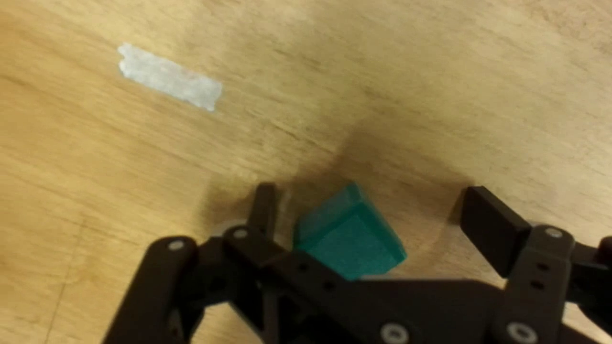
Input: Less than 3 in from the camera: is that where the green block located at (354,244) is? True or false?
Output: False
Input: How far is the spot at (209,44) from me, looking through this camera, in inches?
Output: 5.4 in
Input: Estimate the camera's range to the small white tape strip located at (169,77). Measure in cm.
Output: 14.1 cm
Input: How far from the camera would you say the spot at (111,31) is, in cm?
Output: 13.5 cm
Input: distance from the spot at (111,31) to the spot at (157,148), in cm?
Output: 4.8 cm
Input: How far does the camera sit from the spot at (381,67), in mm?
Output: 141 mm
